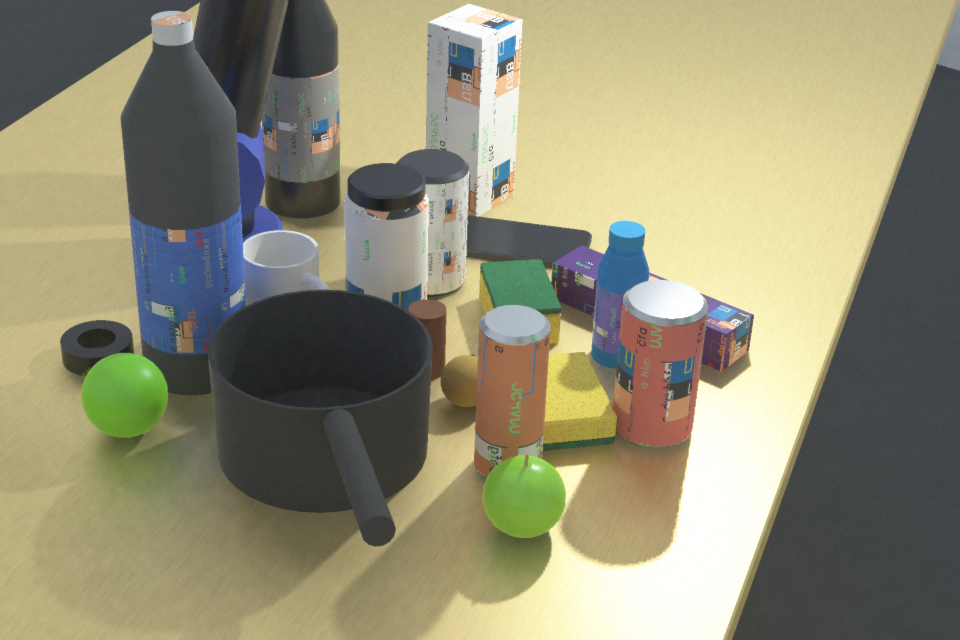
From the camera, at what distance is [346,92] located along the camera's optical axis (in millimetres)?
1860

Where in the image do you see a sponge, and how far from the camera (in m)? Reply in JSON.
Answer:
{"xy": [576, 405], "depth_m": 1.280}

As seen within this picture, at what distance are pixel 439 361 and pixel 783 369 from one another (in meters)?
0.30

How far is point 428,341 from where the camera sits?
122.8 cm

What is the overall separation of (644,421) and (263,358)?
31.0 centimetres

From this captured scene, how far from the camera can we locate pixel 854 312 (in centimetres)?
266.8

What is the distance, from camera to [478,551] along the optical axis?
116.5cm

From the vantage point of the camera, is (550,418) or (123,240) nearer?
(550,418)

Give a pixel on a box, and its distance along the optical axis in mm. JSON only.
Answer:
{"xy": [476, 98], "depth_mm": 1538}

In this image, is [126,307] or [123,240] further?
[123,240]

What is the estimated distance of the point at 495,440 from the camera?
121.1cm

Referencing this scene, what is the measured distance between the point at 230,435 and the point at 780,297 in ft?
1.84

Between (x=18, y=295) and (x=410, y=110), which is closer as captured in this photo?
(x=18, y=295)

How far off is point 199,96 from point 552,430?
37.5 cm

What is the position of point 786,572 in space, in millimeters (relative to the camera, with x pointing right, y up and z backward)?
(401, -330, -2096)

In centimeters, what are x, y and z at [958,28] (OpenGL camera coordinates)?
(105.9, 64.5, -354.7)

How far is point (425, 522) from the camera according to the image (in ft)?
3.91

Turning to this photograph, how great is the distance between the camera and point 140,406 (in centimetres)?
123.5

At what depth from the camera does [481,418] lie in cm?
121.2
